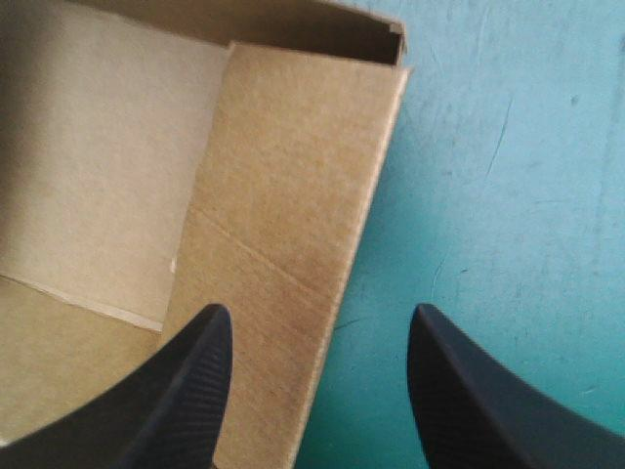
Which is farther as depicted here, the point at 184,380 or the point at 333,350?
the point at 333,350

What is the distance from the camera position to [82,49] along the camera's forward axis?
29.3cm

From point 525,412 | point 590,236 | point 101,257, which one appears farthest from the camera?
point 101,257

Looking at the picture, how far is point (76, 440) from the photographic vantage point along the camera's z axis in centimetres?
6.5

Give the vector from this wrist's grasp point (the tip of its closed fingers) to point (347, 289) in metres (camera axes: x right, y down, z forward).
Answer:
(0.019, 0.013, 0.154)

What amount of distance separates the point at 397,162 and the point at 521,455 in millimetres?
217

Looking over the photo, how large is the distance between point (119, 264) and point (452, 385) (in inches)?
9.79

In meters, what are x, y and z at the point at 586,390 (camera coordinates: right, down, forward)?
(0.147, 0.096, 0.261)

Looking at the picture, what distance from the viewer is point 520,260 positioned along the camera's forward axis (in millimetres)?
262

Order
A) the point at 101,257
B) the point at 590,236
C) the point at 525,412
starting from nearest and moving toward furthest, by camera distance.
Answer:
1. the point at 525,412
2. the point at 590,236
3. the point at 101,257

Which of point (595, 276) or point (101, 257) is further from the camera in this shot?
point (101, 257)

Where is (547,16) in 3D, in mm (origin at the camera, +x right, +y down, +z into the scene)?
(124, -103, 256)

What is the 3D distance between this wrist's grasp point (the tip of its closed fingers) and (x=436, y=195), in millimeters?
165

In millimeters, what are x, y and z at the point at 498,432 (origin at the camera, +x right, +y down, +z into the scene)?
(26, 31, 68)

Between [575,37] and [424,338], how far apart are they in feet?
0.729

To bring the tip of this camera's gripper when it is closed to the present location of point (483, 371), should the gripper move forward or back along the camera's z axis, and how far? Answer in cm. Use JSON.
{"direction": "back", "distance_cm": 3.5}

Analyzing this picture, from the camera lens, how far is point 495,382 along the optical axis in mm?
83

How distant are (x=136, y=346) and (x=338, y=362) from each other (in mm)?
122

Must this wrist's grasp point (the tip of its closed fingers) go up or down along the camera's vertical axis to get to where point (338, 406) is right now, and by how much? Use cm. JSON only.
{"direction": "down", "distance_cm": 8.1}

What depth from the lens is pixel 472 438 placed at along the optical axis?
0.258 ft

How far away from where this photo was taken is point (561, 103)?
0.841 feet

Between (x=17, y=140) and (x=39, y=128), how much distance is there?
1.7 centimetres

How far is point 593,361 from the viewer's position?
0.851 ft

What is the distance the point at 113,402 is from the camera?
7.7 cm

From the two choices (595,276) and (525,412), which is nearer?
(525,412)

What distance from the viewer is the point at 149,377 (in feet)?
0.277
